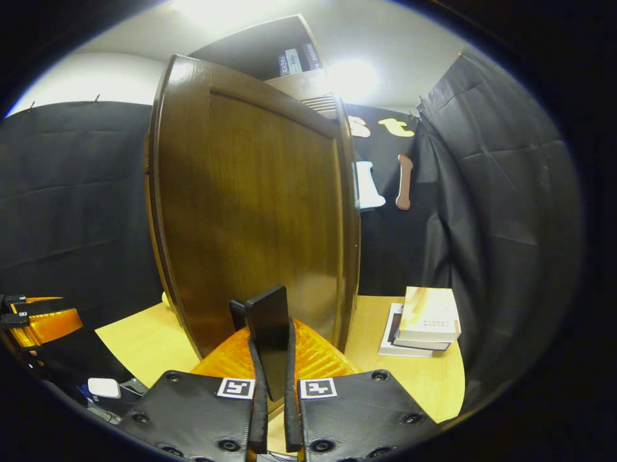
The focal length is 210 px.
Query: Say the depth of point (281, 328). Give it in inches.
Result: 4.6 in
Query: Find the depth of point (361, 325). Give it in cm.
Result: 62.0 cm
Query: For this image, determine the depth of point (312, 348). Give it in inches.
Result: 3.8 in
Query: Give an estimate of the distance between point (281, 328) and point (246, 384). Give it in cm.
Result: 6.1 cm
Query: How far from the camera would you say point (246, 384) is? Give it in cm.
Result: 5.7 cm
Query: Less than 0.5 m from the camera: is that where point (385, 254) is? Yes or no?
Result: No
